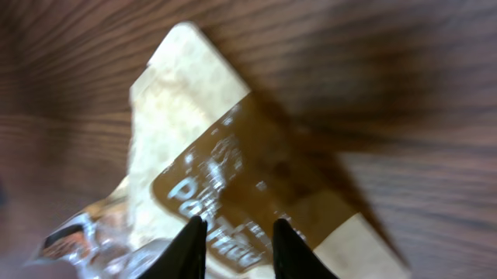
Would the hand remain short of the packet seen at column 216, row 169 following a 44 mm forward move along its axis? Yes or no?
No.
Which way, and how far, should the hand shift sideways to be centered on the packet seen at column 216, row 169?
Left: 13 mm.
